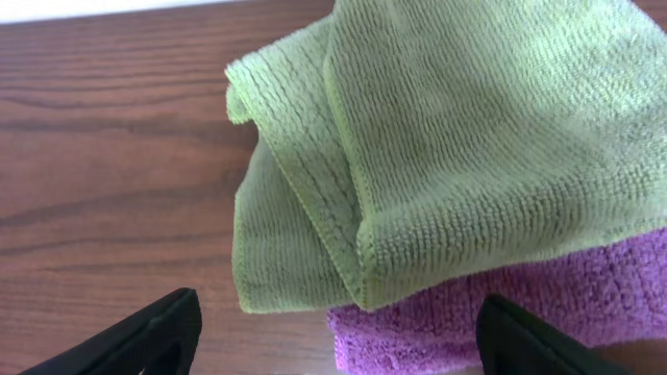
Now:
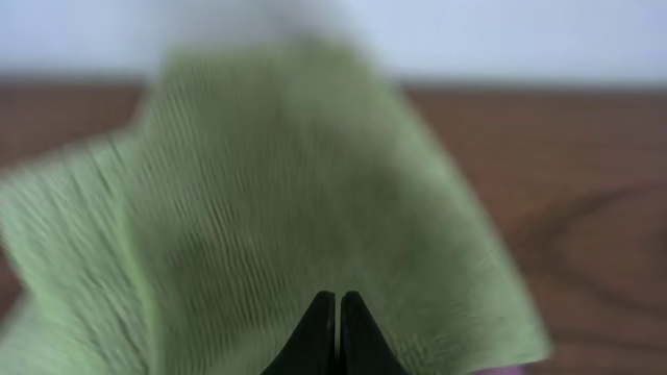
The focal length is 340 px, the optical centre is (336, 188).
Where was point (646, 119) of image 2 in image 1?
out of view
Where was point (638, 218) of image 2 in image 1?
out of view
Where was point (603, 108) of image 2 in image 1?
out of view
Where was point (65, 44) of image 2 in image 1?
out of view
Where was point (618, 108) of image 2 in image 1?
out of view
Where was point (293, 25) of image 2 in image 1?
out of view
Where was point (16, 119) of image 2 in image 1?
[210, 46]
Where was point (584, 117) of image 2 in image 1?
out of view
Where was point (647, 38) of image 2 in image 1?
out of view
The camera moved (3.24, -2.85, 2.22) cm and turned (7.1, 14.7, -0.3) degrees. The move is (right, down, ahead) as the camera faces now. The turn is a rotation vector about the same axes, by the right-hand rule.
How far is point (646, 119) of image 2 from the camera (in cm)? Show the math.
Match in image 1: out of view, so can't triangulate
Estimated depth ≈ 20.8 cm
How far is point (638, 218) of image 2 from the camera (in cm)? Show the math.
Match in image 1: out of view, so can't triangulate
Estimated depth ≈ 18.6 cm
